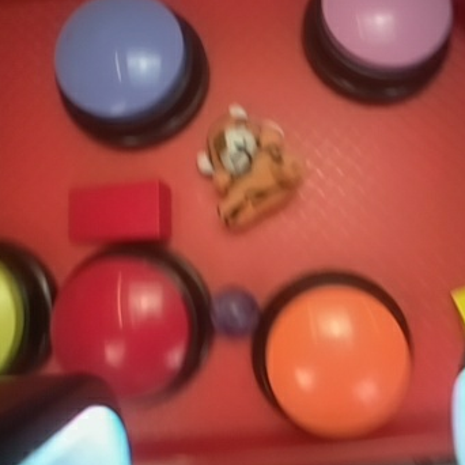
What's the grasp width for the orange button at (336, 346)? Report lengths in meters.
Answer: approximately 0.071 m
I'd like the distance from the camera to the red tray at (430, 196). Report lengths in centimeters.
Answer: approximately 25.4 cm
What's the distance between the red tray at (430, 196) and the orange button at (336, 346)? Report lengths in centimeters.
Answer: approximately 10.3 cm
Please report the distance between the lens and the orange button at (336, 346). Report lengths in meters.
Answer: approximately 0.213 m
